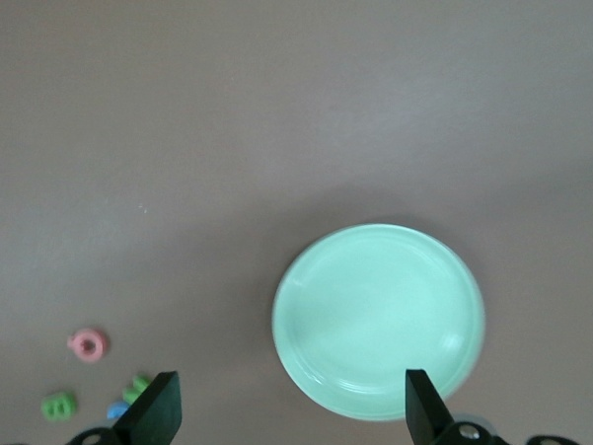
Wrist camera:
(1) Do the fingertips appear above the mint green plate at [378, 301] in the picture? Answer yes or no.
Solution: No.
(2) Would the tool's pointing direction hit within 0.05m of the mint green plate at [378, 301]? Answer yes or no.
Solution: No.
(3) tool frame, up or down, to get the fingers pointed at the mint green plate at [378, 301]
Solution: down
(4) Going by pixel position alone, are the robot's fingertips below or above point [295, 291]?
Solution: Below.
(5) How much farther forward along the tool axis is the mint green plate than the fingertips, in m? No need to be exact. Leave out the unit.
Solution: 0.22
